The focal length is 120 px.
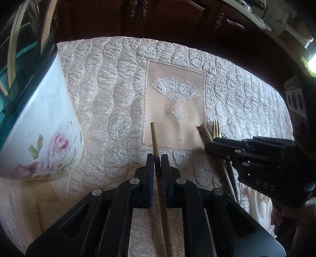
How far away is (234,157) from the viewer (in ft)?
0.354

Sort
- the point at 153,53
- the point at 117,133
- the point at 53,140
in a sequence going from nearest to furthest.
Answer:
the point at 53,140 < the point at 117,133 < the point at 153,53

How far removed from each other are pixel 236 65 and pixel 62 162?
1.079ft

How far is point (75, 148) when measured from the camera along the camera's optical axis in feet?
0.334

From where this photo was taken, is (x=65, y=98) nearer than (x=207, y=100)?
Yes

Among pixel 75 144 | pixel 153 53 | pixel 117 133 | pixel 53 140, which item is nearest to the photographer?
pixel 53 140

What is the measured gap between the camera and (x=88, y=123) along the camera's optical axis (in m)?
0.144

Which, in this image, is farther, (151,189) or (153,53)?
(153,53)

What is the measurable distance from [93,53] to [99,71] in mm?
38

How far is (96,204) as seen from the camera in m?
0.055

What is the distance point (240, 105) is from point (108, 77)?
0.252 metres

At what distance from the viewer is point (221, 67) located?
185 millimetres

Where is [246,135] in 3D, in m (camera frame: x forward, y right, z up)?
(0.186, 0.173, -0.011)

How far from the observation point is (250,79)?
202 millimetres

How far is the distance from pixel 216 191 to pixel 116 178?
3.99 inches

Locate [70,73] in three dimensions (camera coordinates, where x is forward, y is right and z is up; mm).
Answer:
(144, -138, 90)

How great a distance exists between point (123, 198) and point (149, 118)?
0.373ft

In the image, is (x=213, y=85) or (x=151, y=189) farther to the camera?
(x=213, y=85)

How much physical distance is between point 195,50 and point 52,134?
23.4 cm

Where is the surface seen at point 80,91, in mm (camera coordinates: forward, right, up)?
(151, -113, 57)

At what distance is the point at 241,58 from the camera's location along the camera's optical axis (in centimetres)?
61.4

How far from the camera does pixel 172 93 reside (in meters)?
0.181

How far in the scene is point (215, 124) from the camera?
0.576 ft
